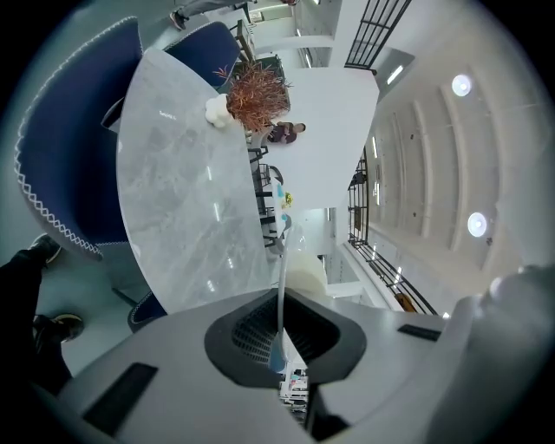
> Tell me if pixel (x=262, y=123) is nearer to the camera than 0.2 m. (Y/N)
N.
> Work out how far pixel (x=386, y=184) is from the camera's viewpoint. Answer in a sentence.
In this image, the depth of pixel (x=386, y=184) is roughly 5.78 m.
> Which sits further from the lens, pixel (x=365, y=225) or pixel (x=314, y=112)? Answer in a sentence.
Comparing pixel (x=314, y=112) with pixel (x=365, y=225), the object at greater depth is pixel (x=365, y=225).
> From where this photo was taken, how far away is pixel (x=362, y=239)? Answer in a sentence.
Measured from the camera, pixel (x=362, y=239) is 4.90 m away.
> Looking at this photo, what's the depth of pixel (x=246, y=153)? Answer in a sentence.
The camera's distance to pixel (x=246, y=153) comes out to 0.68 m.
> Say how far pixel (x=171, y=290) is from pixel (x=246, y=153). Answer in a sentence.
The actual distance between pixel (x=171, y=290) and pixel (x=246, y=153) is close to 0.72 m.
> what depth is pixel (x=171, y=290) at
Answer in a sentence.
Pixel (x=171, y=290) is at a depth of 0.20 m.
